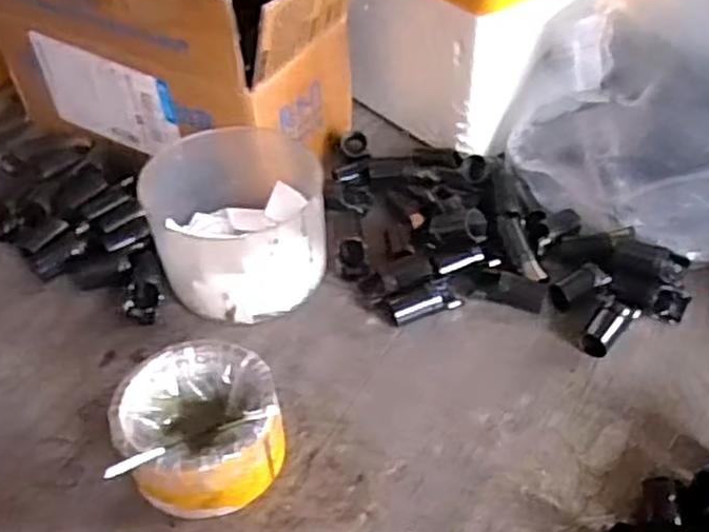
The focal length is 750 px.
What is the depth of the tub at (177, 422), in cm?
41.6
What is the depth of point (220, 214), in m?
0.48
